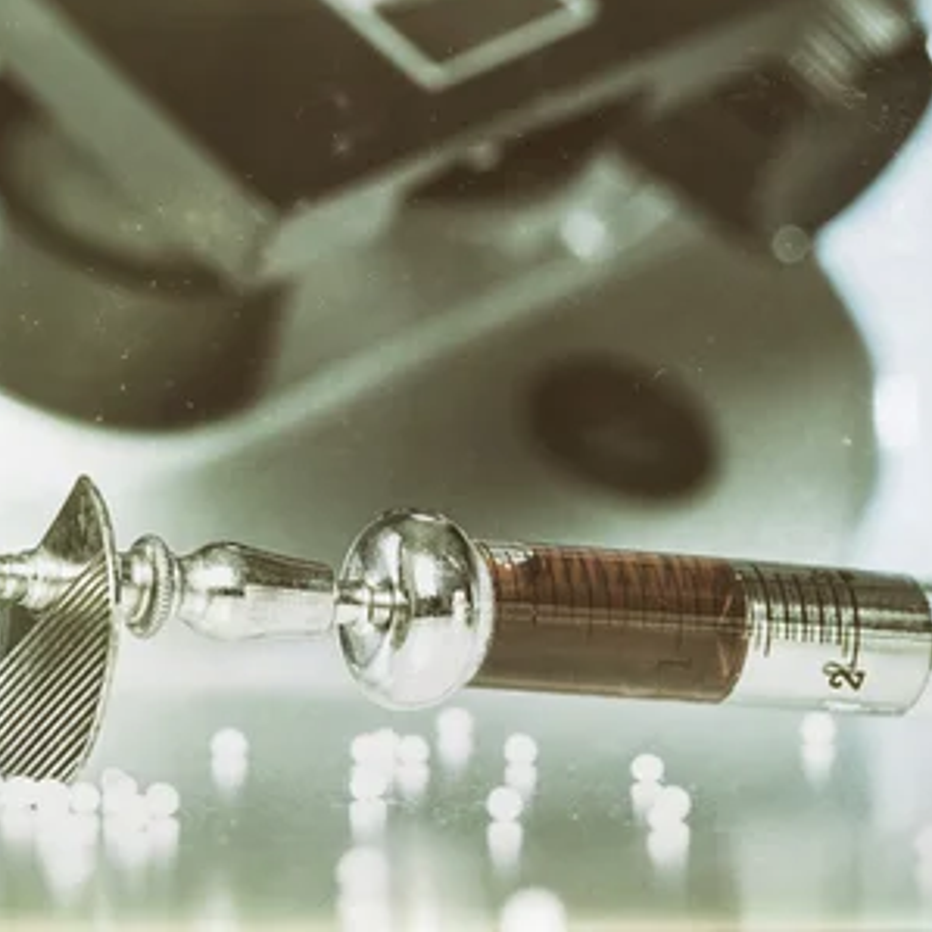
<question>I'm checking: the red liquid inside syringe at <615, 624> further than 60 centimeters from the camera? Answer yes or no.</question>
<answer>No.</answer>
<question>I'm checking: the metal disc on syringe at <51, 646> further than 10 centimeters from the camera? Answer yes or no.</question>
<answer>Yes.</answer>
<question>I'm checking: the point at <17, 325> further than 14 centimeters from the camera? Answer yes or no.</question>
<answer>Yes.</answer>
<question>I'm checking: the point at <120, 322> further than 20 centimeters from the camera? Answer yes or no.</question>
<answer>Yes.</answer>
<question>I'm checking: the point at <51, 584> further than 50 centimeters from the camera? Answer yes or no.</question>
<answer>No.</answer>
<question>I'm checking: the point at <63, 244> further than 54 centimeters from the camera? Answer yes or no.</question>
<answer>No.</answer>
